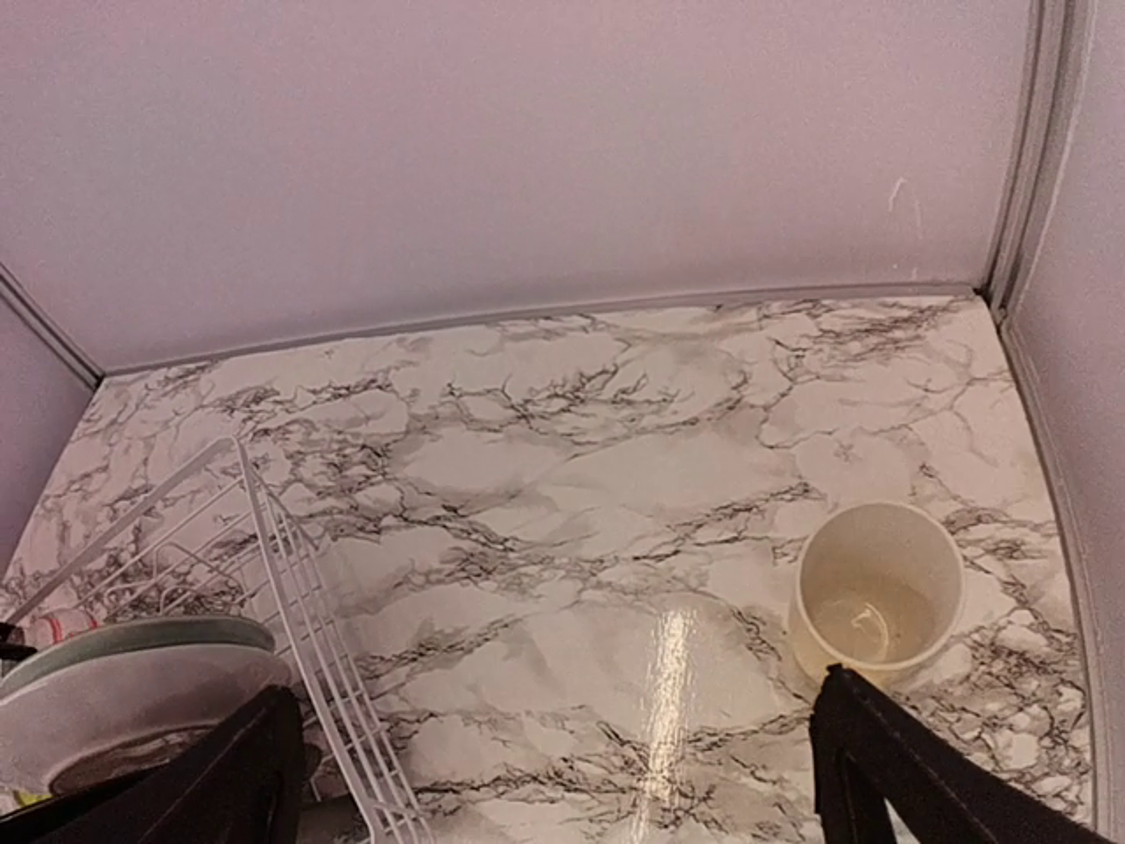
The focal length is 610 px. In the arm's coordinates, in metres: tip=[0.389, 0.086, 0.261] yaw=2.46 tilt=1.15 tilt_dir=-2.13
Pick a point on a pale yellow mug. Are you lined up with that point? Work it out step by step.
Pale yellow mug: pixel (874, 607)
Spot straight below the gripper: (671, 792)
Gap right in the image: about 0.127 m
Gap up in the image: about 0.084 m
Image right, in the arm's axes = (cos(yaw), sin(yaw)) = (cos(2.46), sin(2.46)) = (-0.777, 0.630)
Image up, in the arm's axes = (-sin(yaw), cos(yaw)) = (-0.630, -0.777)
Move = gap right * image right + gap up * image up = 0.127 * (-0.777, 0.630) + 0.084 * (-0.630, -0.777) = (-0.152, 0.015) m
Goal = tip + move = (0.389, 0.086) + (-0.152, 0.015) = (0.237, 0.101) m
Length of the move = sqrt((-0.152)^2 + 0.015^2) = 0.153 m
Lined up (within 0.02 m)? 0.153 >= 0.02, so no
